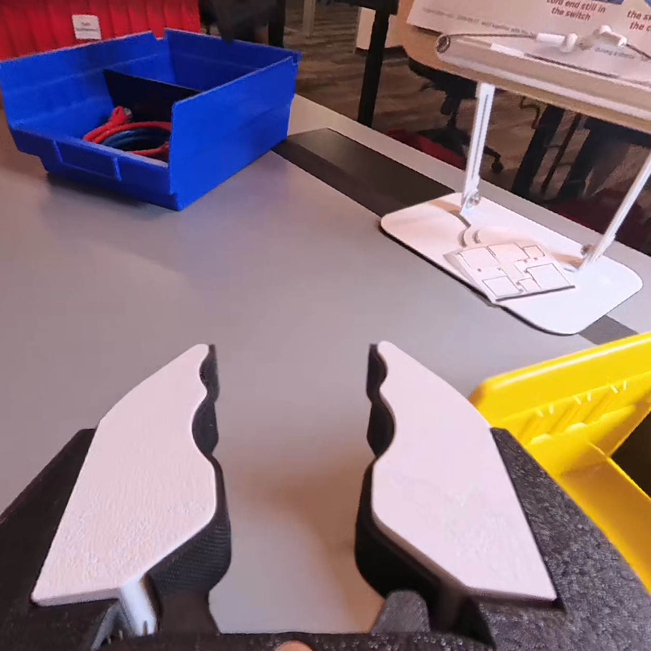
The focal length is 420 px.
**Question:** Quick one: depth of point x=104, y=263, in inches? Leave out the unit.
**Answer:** 14.5

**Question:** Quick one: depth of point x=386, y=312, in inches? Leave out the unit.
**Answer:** 14.3

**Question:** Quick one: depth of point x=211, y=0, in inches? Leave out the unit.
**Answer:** 15.7

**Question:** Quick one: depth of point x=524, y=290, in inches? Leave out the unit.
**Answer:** 15.8

